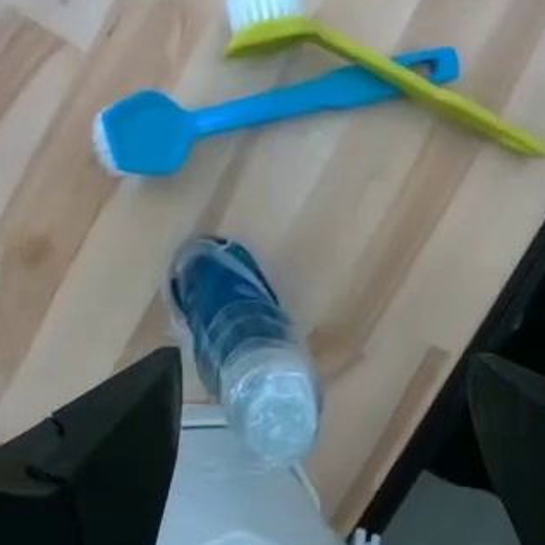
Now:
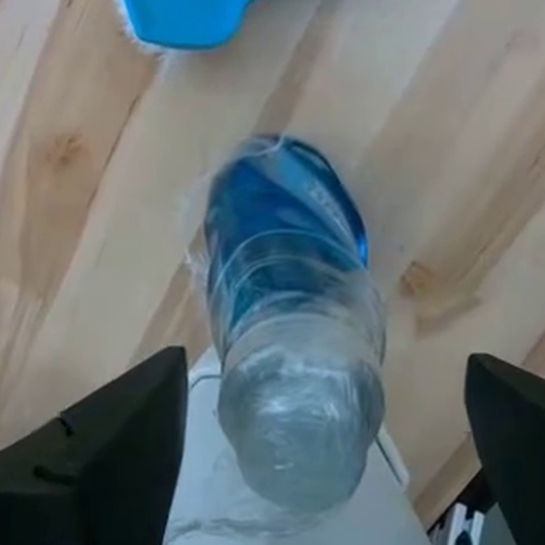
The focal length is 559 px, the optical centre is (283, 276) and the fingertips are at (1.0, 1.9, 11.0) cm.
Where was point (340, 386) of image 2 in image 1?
[304, 382]
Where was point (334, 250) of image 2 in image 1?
[277, 312]
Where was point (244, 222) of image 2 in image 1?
[217, 296]
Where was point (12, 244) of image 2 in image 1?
out of view
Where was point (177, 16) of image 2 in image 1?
[143, 152]
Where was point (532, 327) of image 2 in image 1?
[402, 376]
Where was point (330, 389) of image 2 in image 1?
[299, 384]
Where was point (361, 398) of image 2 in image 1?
[315, 392]
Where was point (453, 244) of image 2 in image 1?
[342, 316]
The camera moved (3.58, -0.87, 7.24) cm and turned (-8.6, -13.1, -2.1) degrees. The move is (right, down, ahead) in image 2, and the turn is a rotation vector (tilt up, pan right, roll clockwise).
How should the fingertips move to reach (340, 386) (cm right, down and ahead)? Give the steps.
Same point in image 1: (304, 382)
Lens distortion: small
Corrected for the turn = (304, 382) rotated by (8.6, 13.1, 2.1) degrees = (432, 302)
Disparity in x = 432 - 340 = 92 px
Pixels from centre = 432 - 283 = 149 px
Depth = (focal length × move right - pixels from centre × move ahead) / disparity = (559 × 3.58 - 149 × 7.24) / 92 = (2001.22 - 1078.76) / 92 = 922.46 / 92 = 10.0 cm
Right of the camera = (x - centre x) × depth / focal length = (340 - 283) × 10.0 / 559 = 1.0 cm
Down from the camera = (y - centre y) × depth / focal length = (386 - 276) × 10.0 / 559 = 2.0 cm
From the fingertips = (right, down, depth) - fingertips = (1.0, 2.0, 10.0) - (1.0, 1.9, 11.0) = (0.0, 0.1, -1.0) cm
Between the fingers? yes
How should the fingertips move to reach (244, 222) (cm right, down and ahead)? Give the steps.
Same point in image 1: (217, 296)
Lens distortion: small
Corrected for the turn = (217, 296) rotated by (8.6, 13.1, 2.1) degrees = (346, 211)
Disparity in x = 346 - 244 = 102 px
Pixels from centre = 346 - 283 = 63 px
Depth = (focal length × move right - pixels from centre × move ahead) / disparity = (559 × 3.58 - 63 × 7.24) / 102 = (2001.22 - 456.12) / 102 = 1545.1 / 102 = 15.1 cm
Right of the camera = (x - centre x) × depth / focal length = (244 - 283) × 15.1 / 559 = -1.1 cm
Down from the camera = (y - centre y) × depth / focal length = (222 - 276) × 15.1 / 559 = -1.5 cm
From the fingertips = (right, down, depth) - fingertips = (-1.1, -1.5, 15.1) - (1.0, 1.9, 11.0) = (-2.1, -3.4, 4.1) cm
Between the fingers? no
